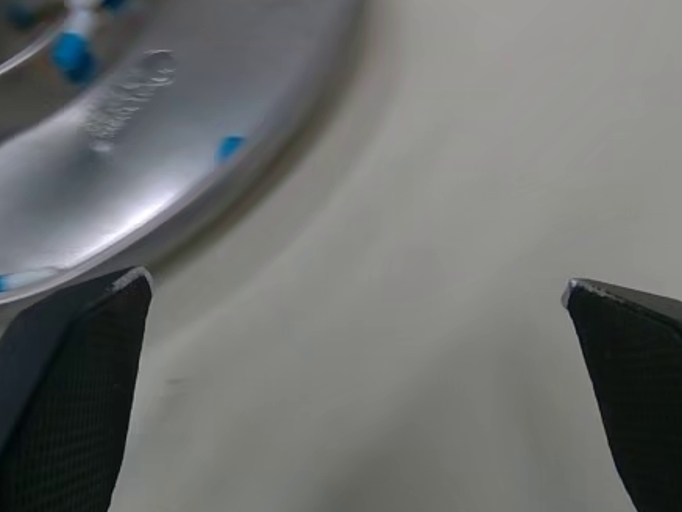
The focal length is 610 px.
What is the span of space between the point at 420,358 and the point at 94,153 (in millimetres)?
112

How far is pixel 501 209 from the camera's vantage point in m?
0.157

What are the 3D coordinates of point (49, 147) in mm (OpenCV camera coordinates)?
(-88, -33, 180)

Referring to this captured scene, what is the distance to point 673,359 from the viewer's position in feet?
0.245

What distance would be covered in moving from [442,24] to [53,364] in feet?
0.528

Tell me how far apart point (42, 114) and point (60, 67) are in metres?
0.018

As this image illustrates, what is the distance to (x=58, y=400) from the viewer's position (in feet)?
0.208

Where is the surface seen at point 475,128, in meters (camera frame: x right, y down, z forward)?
(0.037, -0.035, 0.169)

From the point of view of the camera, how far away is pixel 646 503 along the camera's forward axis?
81 mm

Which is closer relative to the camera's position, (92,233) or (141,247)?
(141,247)

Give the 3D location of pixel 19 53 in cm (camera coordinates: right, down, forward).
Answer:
(-10.6, -6.7, 19.5)

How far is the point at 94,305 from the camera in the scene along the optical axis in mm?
76

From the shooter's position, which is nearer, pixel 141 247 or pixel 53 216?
pixel 141 247

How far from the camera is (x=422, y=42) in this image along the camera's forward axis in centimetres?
18.5

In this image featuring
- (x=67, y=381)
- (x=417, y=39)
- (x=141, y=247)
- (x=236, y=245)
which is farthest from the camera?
(x=417, y=39)

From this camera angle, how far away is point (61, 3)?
19.9cm

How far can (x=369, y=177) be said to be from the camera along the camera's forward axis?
16.5 cm

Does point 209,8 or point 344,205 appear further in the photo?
point 209,8

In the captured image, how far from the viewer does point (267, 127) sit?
14.9cm

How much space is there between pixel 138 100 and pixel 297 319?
89 mm

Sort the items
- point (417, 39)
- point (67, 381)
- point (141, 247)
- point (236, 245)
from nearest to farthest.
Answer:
point (67, 381)
point (141, 247)
point (236, 245)
point (417, 39)

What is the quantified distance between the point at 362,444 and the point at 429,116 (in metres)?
0.092

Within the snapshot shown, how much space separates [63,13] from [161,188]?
8.2 cm
